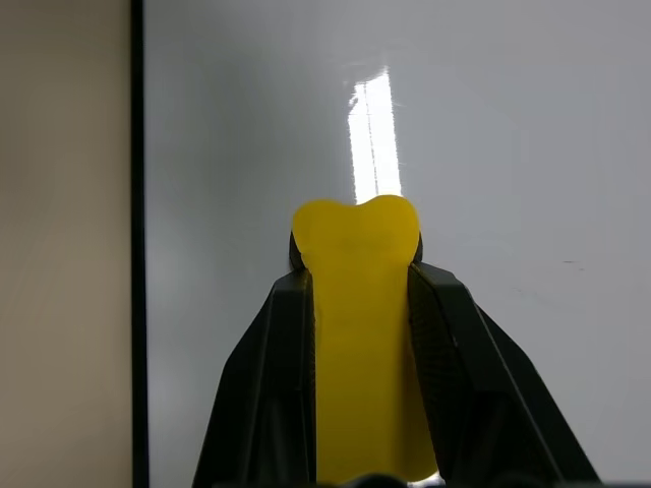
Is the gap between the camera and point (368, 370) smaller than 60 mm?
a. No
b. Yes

a

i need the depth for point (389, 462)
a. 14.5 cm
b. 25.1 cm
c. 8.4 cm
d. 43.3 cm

c

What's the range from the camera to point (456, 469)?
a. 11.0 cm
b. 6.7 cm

b

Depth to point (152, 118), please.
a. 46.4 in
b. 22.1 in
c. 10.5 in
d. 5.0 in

d

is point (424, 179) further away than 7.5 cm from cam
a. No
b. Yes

b

